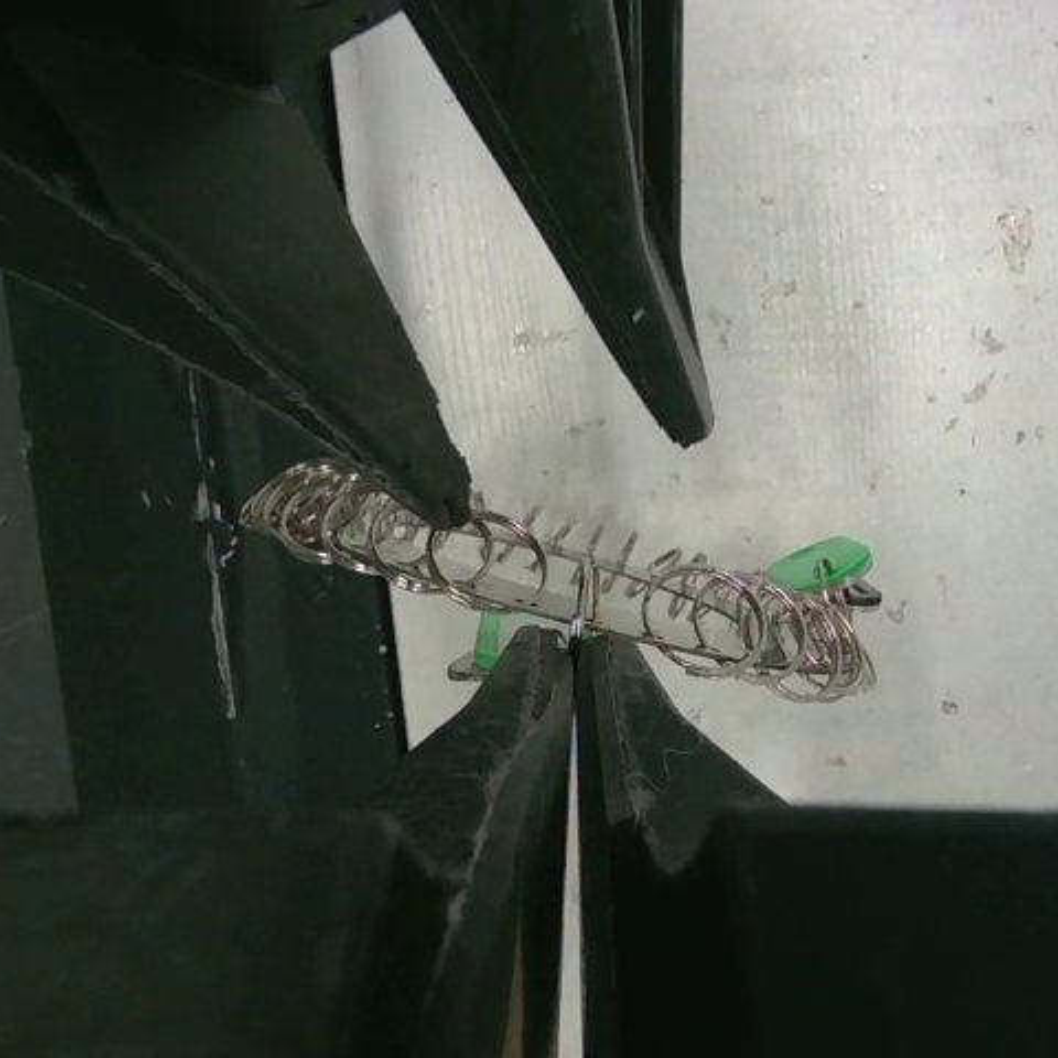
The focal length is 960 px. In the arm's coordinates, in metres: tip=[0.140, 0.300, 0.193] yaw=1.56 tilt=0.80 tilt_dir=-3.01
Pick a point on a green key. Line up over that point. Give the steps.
Green key: pixel (829, 563)
Spot straight below the gripper: (658, 537)
Gap right in the image ≈ 0.058 m
Gap up in the image ≈ -0.007 m
Image right, in the arm's axes = (cos(yaw), sin(yaw)) = (cos(1.56), sin(1.56)) = (0.011, 1.000)
Image up, in the arm's axes = (-sin(yaw), cos(yaw)) = (-1.000, 0.011)
Move = gap right * image right + gap up * image up = 0.058 * (0.011, 1.000) + (-0.007) * (-1.000, 0.011) = (0.008, 0.058) m
New position = tip + move = (0.140, 0.300) + (0.008, 0.058) = (0.148, 0.358) m
Length of the move = sqrt(0.008^2 + 0.058^2) = 0.059 m
Already lined up (within 0.02 m)? 0.059 >= 0.02, so no
